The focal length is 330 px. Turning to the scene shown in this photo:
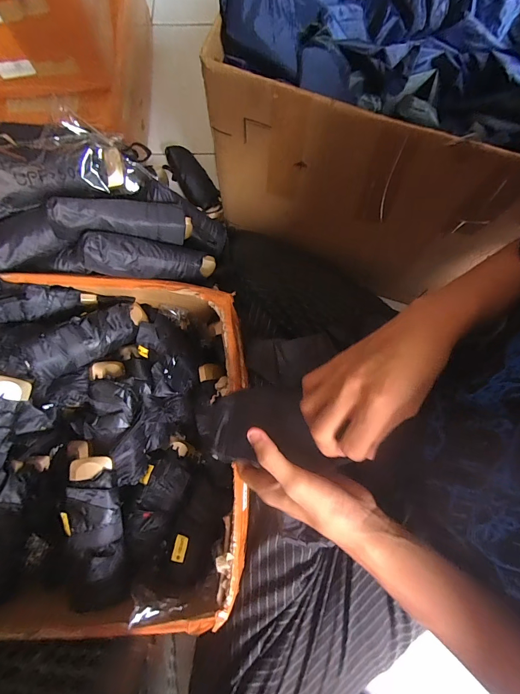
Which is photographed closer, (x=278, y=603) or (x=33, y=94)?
(x=278, y=603)

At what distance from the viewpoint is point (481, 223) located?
39.8 cm

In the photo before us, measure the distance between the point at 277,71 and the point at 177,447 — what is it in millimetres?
498

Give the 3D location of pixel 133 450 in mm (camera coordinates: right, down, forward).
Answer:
(-173, 141, 457)

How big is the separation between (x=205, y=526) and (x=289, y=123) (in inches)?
20.05

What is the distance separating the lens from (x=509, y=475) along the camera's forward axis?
10.18 inches

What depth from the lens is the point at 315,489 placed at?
0.266 m

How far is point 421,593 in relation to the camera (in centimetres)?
25.6

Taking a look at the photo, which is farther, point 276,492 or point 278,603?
point 278,603

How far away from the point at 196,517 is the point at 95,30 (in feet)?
2.297

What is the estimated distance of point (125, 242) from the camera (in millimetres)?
412

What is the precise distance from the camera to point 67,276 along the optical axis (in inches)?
17.59

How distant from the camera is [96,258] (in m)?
0.400

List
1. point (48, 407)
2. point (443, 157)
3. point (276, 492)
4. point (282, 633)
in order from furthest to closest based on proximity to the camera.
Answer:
1. point (48, 407)
2. point (282, 633)
3. point (443, 157)
4. point (276, 492)

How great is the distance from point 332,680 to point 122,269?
0.537 meters

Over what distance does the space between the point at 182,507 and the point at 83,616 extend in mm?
149

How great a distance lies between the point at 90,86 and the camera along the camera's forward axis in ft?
1.710

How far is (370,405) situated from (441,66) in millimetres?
508

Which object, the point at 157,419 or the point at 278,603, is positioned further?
the point at 157,419

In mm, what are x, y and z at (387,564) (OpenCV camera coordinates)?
(98, 167, 258)

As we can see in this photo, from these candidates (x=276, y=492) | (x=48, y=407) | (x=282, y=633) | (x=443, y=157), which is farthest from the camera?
(x=48, y=407)

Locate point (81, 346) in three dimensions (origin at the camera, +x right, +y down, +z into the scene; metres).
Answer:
(-0.238, -0.001, 0.446)

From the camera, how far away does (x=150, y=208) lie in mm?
433
